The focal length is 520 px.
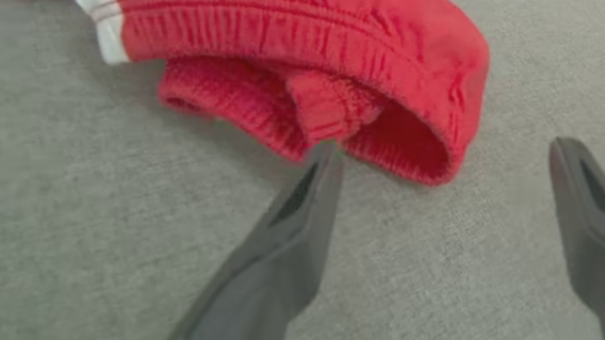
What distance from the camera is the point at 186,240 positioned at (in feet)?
0.551

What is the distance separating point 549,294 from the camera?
193 mm

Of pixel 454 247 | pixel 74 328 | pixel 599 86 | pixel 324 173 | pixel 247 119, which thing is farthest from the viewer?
pixel 599 86

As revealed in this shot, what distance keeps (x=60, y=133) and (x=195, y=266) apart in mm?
59

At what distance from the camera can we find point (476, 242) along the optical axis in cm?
19.8

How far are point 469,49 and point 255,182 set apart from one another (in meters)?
0.092

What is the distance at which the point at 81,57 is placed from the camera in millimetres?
200

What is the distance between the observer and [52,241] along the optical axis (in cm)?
15.8

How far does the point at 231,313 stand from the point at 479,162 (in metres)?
0.177

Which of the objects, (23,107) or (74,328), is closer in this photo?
(74,328)

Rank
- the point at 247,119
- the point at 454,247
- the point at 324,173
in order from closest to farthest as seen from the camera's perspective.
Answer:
the point at 324,173 < the point at 247,119 < the point at 454,247

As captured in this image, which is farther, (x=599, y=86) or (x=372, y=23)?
(x=599, y=86)

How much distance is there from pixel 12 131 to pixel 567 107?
26.2 cm

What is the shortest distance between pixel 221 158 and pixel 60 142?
4.6cm

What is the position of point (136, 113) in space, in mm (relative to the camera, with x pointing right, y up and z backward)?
(-53, 19, -191)

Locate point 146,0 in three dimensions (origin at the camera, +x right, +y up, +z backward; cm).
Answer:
(-4.4, 5.0, -16.4)

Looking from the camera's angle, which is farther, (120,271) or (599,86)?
(599,86)

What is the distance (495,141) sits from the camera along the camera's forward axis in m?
0.239

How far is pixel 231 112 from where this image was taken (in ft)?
0.557

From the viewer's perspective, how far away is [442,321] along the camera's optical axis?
17.4 centimetres

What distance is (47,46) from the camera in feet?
0.654

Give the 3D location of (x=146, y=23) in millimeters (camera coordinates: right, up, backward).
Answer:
(-44, 43, -164)

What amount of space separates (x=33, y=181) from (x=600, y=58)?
35.8 cm
